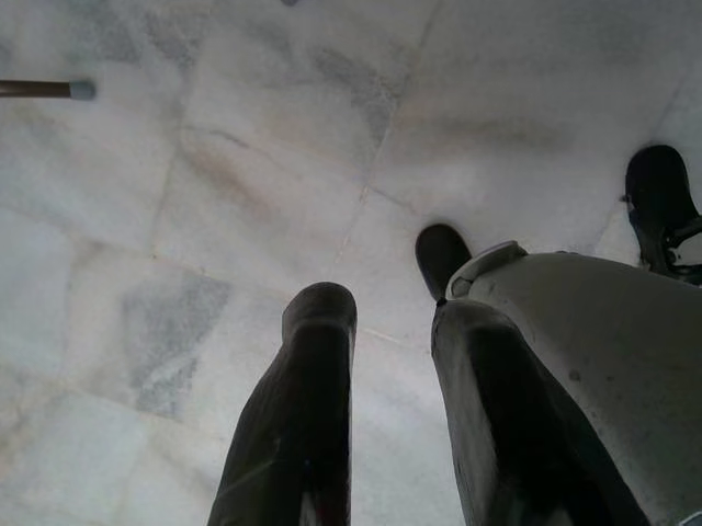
Distance of the spot at <112, 94> from camera < 390 millimeters?
[A] No [B] Yes

A

camera to the spot at <418, 336> distance pls
[A] 642 millimeters [B] 400 millimeters [C] 1032 millimeters

A

Depth estimate for the spot at <154, 357>, please.
[A] 691 millimeters [B] 400 millimeters

A

Now determine: the spot at <553, 170> or the spot at <45, 331>, which is farther from the camera?
[A] the spot at <45, 331> [B] the spot at <553, 170>

A

The spot at <347, 273> — depth?
[A] 397 millimeters [B] 638 millimeters

B

